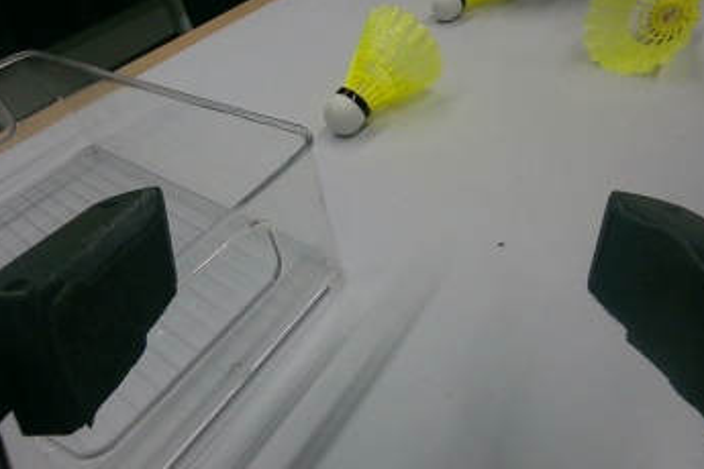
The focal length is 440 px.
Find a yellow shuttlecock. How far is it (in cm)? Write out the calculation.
Position in the image: (394, 68)
Edge pixels: (351, 63), (416, 93)
Size in pixels = sqrt((416 - 351)**2 + (93 - 63)**2) = 72 px
True size ~ 4.8 cm
Depth = focal length * true size / size in pixels = 440 * 4.8 / 72 = 29.3 cm
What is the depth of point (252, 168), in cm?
20.5
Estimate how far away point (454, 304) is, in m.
0.186
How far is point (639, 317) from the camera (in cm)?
7.8
